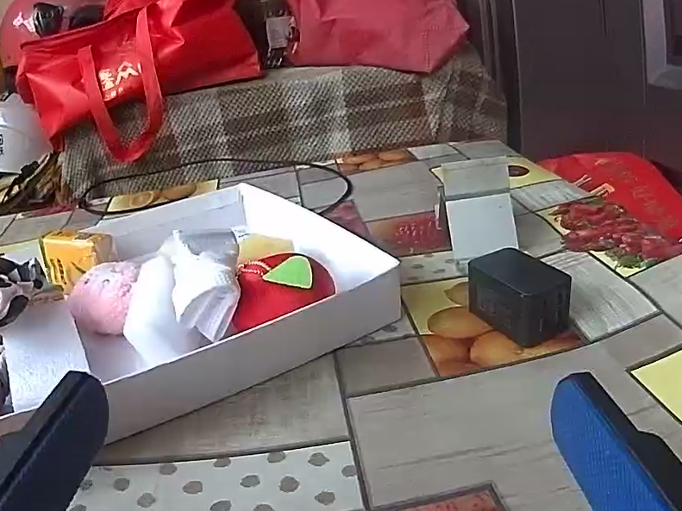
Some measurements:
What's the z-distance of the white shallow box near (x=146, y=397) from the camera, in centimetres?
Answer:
25.9 cm.
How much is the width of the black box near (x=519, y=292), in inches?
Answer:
2.0 in.
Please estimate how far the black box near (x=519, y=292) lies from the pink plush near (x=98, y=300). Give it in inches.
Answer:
10.6 in.
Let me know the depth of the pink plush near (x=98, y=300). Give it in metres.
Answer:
0.336 m.
